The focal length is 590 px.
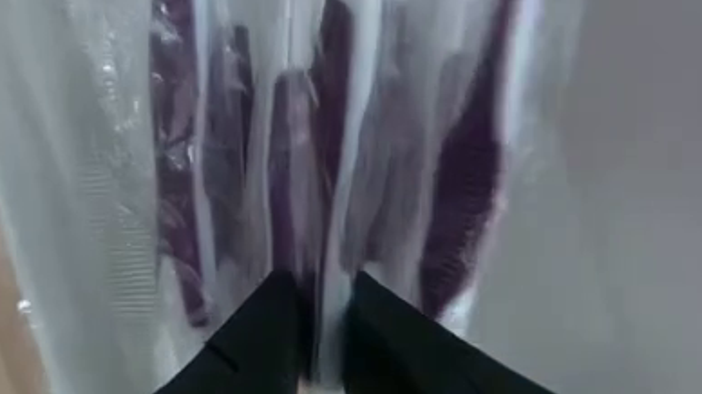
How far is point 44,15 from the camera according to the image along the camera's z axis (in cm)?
14.9

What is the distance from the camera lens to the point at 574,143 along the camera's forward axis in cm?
17.0

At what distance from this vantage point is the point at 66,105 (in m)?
0.150

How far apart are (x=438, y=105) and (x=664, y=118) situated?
0.066m

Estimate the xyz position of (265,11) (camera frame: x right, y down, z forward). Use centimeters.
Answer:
(-2.1, -4.5, 14.3)

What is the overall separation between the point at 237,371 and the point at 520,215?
4.65 inches

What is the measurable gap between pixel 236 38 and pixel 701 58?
0.416ft

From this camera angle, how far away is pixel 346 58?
0.469 ft

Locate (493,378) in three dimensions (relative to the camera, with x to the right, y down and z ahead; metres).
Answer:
(0.016, 0.021, 0.069)

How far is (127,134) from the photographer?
14.9 centimetres

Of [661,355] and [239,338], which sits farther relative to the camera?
[661,355]

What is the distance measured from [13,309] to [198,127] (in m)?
0.074

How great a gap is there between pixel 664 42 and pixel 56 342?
7.33 inches

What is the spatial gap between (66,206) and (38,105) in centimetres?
2.8

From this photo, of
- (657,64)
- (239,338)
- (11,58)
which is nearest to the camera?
(239,338)

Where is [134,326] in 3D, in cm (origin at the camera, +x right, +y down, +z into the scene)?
(-5.9, 3.5, 15.3)

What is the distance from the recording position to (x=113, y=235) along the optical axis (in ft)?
0.497

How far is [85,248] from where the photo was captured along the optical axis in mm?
152

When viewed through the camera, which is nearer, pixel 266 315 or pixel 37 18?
pixel 266 315

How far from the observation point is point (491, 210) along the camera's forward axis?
165 millimetres

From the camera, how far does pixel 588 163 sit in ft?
0.562

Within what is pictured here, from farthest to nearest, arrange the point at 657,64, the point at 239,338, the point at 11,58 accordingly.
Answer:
the point at 657,64 > the point at 11,58 > the point at 239,338

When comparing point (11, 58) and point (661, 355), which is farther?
point (661, 355)
